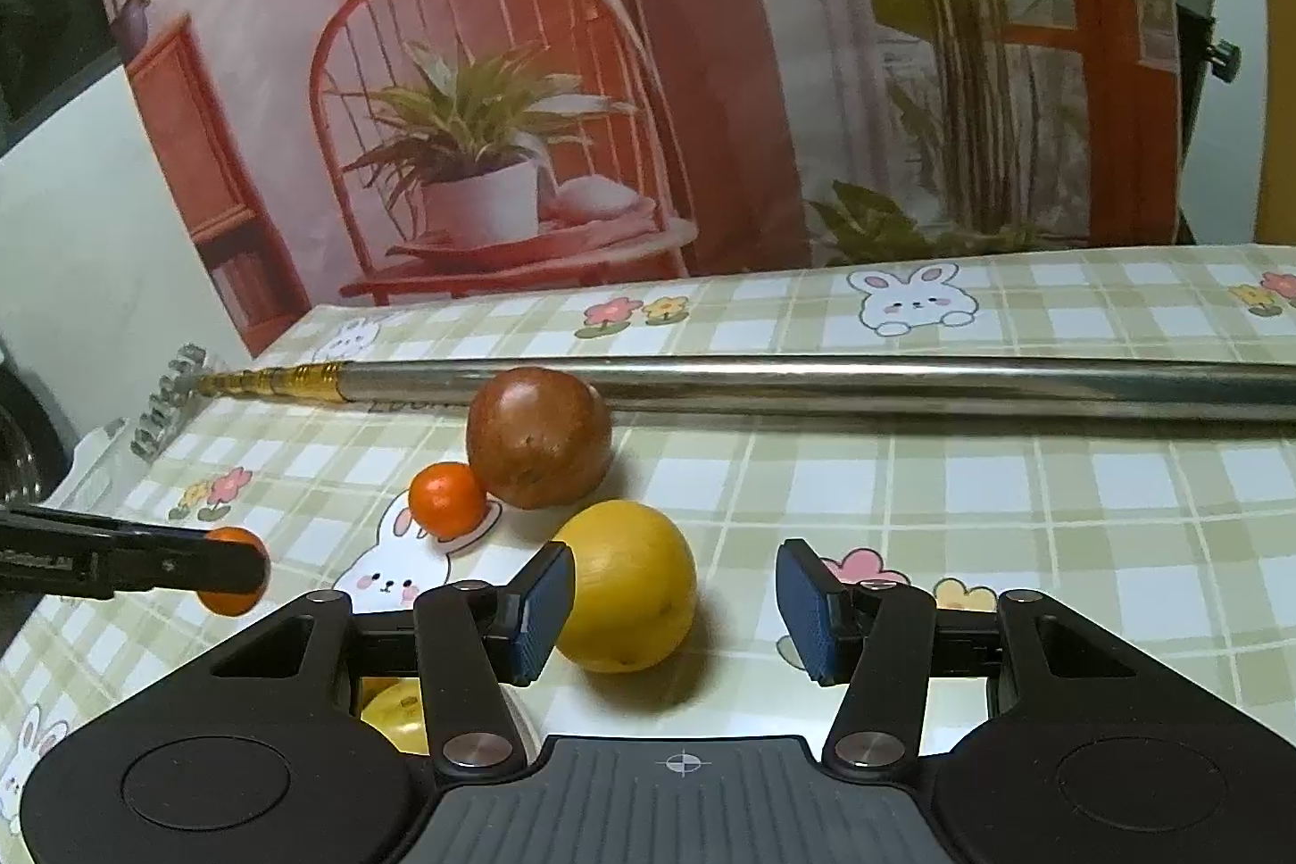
Q: A graduated filter darkens the photo progressively toward its top edge. Which of the glossy reddish-brown round fruit at [539, 428] or the yellow citrus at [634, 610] gets darkened more?
A: the glossy reddish-brown round fruit
Q: From the middle of the image, which direction, right or left, should a sideways sweep go so that it reaches the border having never met the smaller smooth orange mandarin at [445, 493]?
A: right
